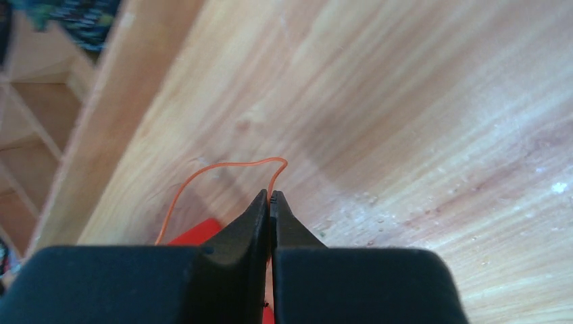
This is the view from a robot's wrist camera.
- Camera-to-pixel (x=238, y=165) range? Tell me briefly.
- That's 20.7 cm.
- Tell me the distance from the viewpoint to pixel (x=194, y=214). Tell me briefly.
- The camera is 23.8 cm from pixel (x=194, y=214).
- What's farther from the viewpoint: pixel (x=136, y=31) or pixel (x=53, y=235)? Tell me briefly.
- Pixel (x=53, y=235) is further away.
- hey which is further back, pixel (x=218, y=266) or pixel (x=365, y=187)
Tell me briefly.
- Pixel (x=365, y=187), I'd say.
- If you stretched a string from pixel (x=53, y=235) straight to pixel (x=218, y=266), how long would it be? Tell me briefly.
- approx 33.4 cm
